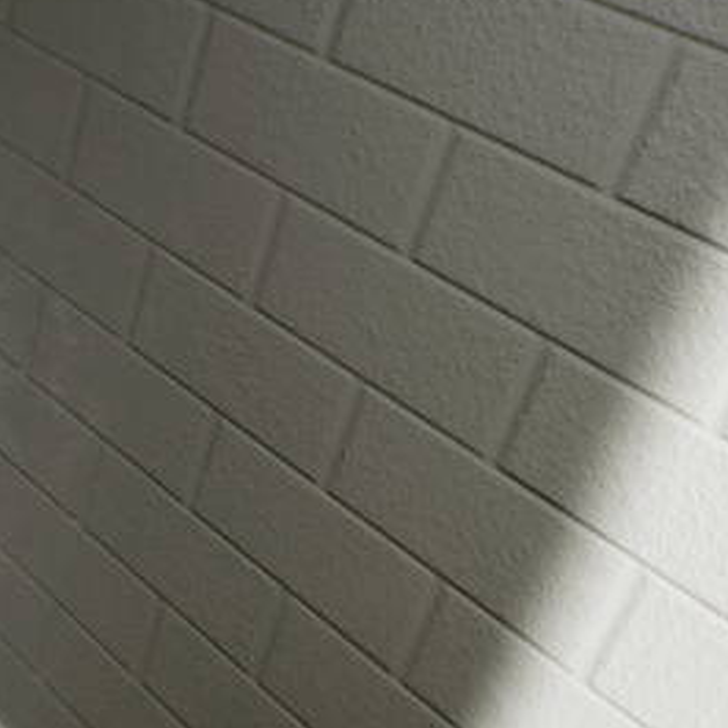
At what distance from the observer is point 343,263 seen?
1.09m

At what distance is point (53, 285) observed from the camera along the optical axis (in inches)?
56.7

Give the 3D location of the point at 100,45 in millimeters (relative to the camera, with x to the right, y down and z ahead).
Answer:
(-363, -453, 1292)

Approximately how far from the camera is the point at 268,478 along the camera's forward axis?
123 centimetres

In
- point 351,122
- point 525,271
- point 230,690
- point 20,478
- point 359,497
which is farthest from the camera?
point 20,478

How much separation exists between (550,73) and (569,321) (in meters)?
0.26

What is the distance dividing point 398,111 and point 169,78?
1.24ft

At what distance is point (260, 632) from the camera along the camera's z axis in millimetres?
1284

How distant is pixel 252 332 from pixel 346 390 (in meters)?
0.17

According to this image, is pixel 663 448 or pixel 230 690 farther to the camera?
pixel 230 690

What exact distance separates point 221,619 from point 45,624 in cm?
44

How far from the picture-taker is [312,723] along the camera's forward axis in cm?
125

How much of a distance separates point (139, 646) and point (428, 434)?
2.24ft

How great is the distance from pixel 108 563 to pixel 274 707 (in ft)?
1.20

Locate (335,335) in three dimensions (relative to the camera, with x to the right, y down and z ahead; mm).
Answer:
(-30, -38, 1118)

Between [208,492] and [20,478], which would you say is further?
[20,478]

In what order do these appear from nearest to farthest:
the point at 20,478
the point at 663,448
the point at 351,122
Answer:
the point at 663,448, the point at 351,122, the point at 20,478

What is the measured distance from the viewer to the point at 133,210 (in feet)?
4.28

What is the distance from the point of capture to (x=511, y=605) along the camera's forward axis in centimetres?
102

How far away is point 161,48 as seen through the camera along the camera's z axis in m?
1.22

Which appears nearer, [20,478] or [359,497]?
[359,497]

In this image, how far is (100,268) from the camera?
1.37 metres

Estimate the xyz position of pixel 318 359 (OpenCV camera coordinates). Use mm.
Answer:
(-51, -7, 1141)
